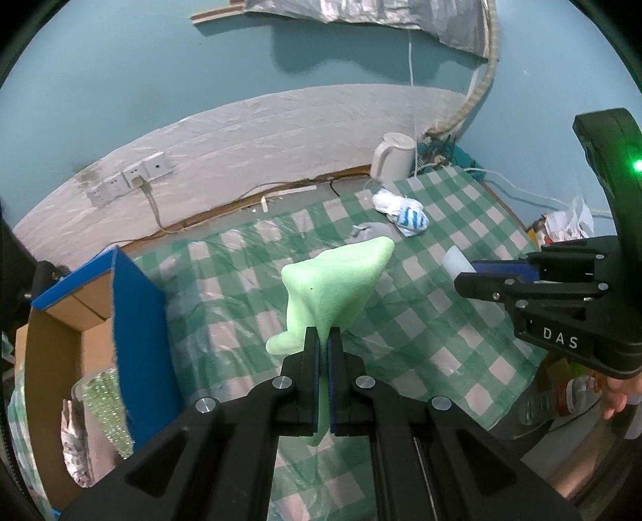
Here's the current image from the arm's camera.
What's the camera's distance to the box located at (132, 320)?
A: 98 mm B: 25 mm C: 191 mm D: 50 mm
C
Find the depth of the green cloth located at (333, 288).
A: 129 mm B: 51 mm C: 81 mm D: 32 mm
A
Tell me which of the spot at pixel (248, 194) and the spot at pixel (301, 375) sits nearer to the lens.
A: the spot at pixel (248, 194) B: the spot at pixel (301, 375)
B
Determine whether the spot at pixel (157, 412) is positioned at a distance of less than 330 mm from the camera.
A: No B: Yes
B
How far from the camera would you say the spot at pixel (385, 168) is?
A: 445 mm B: 242 mm C: 1513 mm D: 821 mm
D
closest to cam between the spot at pixel (203, 106) and the spot at pixel (452, 187)?
A: the spot at pixel (452, 187) B: the spot at pixel (203, 106)
A
What's the distance from my viewpoint to the spot at pixel (223, 242)?
A: 533 mm B: 329 mm C: 203 mm
B
